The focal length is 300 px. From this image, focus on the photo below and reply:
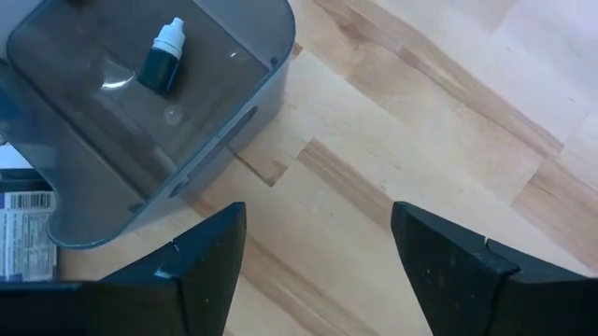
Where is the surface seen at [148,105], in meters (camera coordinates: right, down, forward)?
(-0.103, -0.044, 0.208)

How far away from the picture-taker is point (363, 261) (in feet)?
0.640

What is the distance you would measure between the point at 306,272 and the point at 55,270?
0.154 meters

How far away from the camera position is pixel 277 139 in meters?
0.204

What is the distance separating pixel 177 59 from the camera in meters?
0.198

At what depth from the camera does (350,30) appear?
0.210 meters

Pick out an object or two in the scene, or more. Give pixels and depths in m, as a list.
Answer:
- single dark bottle [163,58]: 0.191 m

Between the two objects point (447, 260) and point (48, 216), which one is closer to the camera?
point (447, 260)

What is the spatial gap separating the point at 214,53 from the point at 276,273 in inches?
6.10

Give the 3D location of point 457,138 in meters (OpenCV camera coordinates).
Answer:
(0.106, -0.020, 0.202)

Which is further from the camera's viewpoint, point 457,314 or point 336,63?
point 336,63

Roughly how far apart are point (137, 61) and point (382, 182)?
0.617 ft

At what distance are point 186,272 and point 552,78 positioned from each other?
0.255 metres

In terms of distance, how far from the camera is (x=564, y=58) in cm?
20.5

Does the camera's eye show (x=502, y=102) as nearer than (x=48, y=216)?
No

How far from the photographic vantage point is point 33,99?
21.0 centimetres

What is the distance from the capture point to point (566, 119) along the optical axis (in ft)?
0.659

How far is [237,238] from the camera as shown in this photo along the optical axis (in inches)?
3.62
